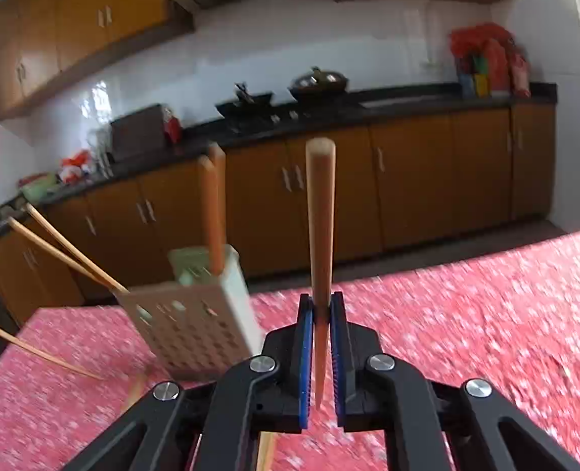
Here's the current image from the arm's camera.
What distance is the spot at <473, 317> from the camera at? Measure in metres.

About 0.32 metres

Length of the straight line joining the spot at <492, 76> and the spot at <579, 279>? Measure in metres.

About 1.59 metres

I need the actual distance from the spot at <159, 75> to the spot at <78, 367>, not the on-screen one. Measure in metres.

About 1.85 metres

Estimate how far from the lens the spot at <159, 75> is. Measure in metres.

About 1.68 metres

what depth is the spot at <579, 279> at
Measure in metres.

About 0.30 metres

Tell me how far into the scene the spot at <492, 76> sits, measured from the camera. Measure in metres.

About 1.33 metres

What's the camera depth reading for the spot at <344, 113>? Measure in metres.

About 1.38 metres

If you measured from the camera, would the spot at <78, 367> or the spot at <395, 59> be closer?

The spot at <78, 367>

